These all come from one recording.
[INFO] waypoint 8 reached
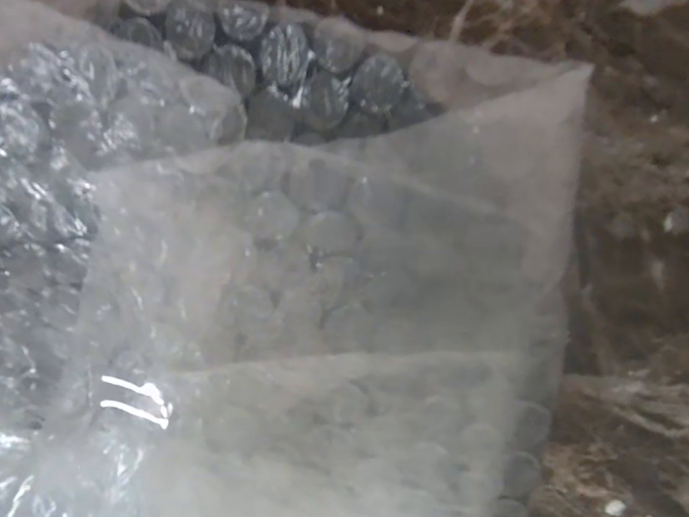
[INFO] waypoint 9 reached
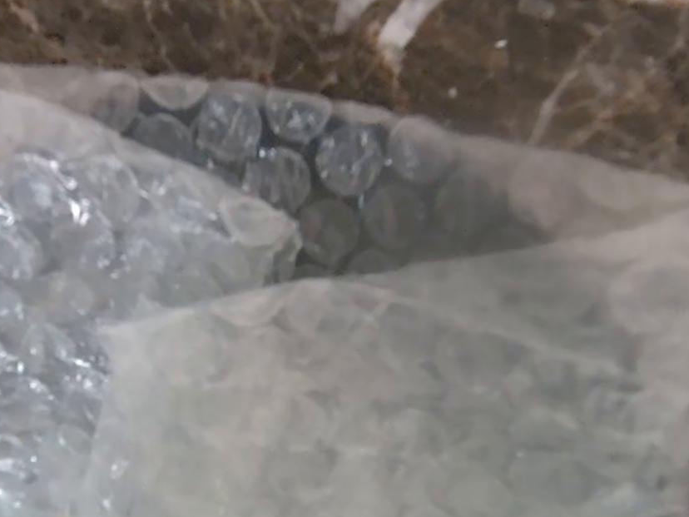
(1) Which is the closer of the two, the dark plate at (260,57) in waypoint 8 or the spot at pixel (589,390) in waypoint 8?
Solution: the dark plate at (260,57) in waypoint 8
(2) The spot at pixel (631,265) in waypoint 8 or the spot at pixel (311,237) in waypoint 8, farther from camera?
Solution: the spot at pixel (631,265) in waypoint 8
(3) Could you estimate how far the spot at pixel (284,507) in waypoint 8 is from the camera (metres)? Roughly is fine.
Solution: 0.11 meters
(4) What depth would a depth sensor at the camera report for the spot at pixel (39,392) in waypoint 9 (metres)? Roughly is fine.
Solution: 0.09 meters
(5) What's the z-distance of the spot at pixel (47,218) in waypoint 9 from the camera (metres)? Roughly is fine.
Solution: 0.09 meters
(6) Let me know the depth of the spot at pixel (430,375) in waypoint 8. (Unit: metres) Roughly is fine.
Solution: 0.11 meters
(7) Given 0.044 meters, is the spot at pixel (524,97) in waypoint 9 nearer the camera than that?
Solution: no
